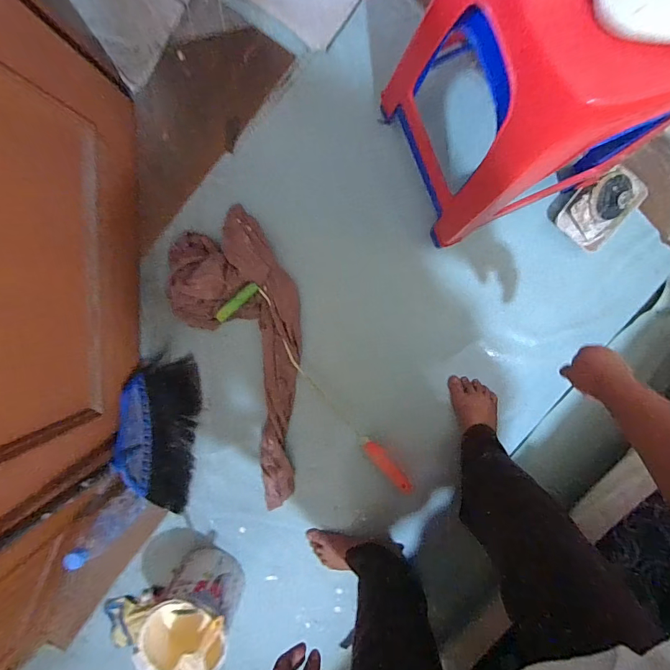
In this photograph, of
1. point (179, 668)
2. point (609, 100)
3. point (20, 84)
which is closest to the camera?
point (609, 100)

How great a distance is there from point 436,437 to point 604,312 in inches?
18.88

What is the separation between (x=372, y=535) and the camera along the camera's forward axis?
964 millimetres

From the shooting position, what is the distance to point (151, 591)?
3.323 feet

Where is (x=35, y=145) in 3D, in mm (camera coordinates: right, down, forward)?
(-474, -301, 624)

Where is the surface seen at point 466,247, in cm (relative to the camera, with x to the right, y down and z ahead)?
(29.5, -19.7, 88.2)

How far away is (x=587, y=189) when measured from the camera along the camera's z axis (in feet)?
2.695

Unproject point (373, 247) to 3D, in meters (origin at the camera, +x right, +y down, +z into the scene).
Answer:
(0.092, -0.210, 0.947)

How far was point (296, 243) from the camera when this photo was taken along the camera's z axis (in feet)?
3.011

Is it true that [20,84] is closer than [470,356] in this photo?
Yes

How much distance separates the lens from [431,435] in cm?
96.7

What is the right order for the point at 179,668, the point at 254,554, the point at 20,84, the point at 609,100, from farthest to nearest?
1. the point at 254,554
2. the point at 179,668
3. the point at 20,84
4. the point at 609,100

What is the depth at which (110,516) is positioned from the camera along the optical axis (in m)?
0.868

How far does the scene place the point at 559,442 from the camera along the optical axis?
2.919 ft

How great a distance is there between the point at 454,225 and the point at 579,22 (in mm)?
404

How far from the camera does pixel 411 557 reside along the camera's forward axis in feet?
3.137

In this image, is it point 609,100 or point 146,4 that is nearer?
point 609,100

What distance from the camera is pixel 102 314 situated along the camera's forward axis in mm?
770

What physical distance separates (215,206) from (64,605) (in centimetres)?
111.1

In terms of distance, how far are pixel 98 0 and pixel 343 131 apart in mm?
614

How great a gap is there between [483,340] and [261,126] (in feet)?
2.306

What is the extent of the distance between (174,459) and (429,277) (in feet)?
2.454
